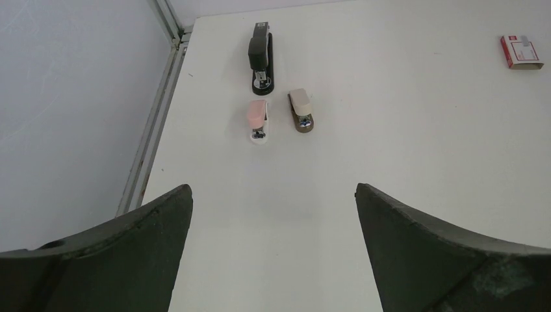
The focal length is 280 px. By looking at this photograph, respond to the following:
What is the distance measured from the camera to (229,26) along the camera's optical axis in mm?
567

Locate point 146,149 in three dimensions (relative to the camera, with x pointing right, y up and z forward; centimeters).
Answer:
(-21.7, 1.4, 46.1)

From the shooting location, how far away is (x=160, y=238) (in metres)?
0.108

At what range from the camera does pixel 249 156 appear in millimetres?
398

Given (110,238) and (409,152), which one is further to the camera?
(409,152)

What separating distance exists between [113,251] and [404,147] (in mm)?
368

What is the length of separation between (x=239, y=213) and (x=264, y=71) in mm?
222

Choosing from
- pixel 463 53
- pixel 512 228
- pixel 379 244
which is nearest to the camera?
pixel 379 244

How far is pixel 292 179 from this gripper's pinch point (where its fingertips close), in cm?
22.4

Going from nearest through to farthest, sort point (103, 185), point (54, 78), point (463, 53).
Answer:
point (54, 78), point (103, 185), point (463, 53)

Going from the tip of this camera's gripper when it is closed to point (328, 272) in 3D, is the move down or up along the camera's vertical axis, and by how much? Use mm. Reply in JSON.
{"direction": "down", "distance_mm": 108}

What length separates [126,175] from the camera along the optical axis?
1.457 ft

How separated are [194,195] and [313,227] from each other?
16.4cm

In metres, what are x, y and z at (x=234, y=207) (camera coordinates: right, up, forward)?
(-0.055, -0.063, 0.362)

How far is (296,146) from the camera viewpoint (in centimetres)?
39.7

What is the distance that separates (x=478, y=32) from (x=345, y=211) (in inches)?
15.70

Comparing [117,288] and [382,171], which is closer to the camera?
[117,288]

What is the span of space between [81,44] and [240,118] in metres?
0.233

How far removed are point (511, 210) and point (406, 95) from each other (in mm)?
198

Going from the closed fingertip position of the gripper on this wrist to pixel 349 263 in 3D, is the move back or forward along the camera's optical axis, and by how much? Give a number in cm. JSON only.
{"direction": "forward", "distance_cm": 15.9}

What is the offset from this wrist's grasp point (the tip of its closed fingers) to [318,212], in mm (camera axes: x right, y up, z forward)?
(51, -48, 194)

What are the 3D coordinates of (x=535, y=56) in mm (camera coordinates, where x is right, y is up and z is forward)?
(379, 151, 409)

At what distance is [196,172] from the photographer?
15.61 inches

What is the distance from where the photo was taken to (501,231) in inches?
12.02

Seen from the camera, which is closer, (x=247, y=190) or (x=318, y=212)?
(x=318, y=212)

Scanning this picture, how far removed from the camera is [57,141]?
1.080 feet

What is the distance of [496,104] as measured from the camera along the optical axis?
1.279 ft
